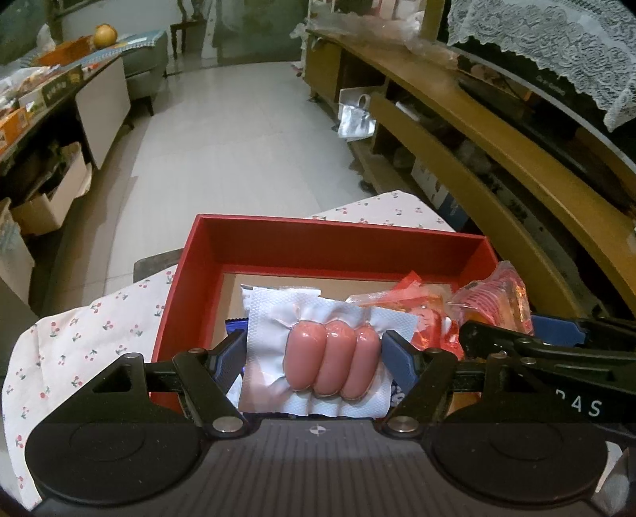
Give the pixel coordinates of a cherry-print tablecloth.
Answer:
(80, 338)

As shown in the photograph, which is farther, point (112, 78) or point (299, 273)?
point (112, 78)

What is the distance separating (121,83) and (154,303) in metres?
1.209

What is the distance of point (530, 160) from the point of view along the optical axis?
32.2 centimetres

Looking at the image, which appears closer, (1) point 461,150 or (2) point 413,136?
(1) point 461,150

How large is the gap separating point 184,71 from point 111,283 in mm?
2021

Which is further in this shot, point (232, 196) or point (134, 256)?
point (232, 196)

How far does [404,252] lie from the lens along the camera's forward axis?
0.283 meters

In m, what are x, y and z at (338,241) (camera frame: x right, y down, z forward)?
(0.019, -0.025, 0.272)

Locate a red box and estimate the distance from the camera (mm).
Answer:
(330, 243), 275 mm

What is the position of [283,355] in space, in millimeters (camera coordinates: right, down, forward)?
(-17, 43, 142)

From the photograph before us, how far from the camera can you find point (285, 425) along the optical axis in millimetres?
61

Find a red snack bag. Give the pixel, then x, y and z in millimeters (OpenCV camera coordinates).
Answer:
[398, 302], at (68, 29, 243)

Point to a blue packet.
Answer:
[235, 324]

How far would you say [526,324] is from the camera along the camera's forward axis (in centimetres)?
15.1

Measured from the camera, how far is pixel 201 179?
85.7cm

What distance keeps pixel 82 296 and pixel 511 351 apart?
79.6cm

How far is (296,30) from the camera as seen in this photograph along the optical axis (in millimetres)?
1312

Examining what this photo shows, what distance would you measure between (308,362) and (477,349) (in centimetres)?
9.0

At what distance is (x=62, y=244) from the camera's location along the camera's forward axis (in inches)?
19.80

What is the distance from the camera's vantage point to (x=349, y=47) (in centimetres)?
71.0
